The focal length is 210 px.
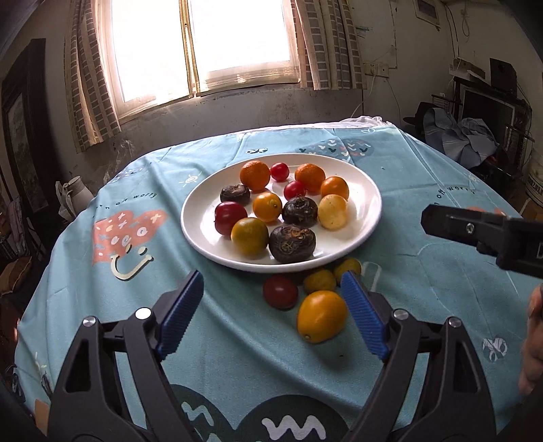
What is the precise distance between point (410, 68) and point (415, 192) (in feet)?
4.171

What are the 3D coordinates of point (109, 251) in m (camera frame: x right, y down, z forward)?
(-0.239, 0.053, 0.235)

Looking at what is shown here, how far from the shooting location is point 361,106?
998 millimetres

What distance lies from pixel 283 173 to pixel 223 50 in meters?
0.938

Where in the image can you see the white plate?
(368,218)

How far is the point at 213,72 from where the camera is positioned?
33.46 inches

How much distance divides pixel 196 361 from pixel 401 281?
19.8 centimetres

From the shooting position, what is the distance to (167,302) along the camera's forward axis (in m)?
0.079

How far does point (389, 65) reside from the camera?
0.865 meters

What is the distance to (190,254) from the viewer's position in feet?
0.736

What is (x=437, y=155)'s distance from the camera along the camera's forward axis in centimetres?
37.6

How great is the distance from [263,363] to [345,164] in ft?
0.952

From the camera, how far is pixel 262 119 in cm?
102.2

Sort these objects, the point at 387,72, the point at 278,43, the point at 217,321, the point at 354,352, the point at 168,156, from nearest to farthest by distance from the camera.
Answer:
the point at 354,352 < the point at 217,321 < the point at 168,156 < the point at 278,43 < the point at 387,72

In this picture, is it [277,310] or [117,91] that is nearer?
[277,310]

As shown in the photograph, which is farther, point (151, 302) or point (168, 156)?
point (168, 156)

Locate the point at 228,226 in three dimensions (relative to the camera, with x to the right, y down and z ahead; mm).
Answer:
(-47, 12, 224)

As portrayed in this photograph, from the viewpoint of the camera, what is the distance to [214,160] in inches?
18.18
